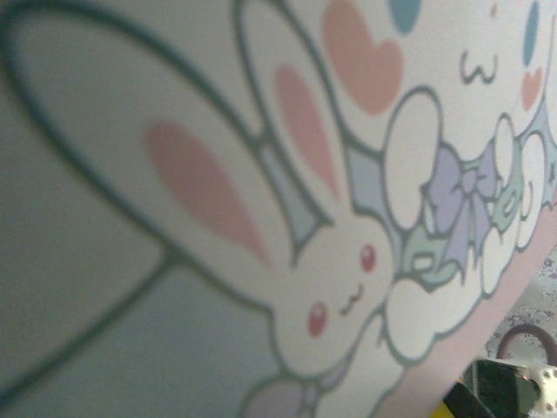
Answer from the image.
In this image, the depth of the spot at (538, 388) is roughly 15 centimetres.
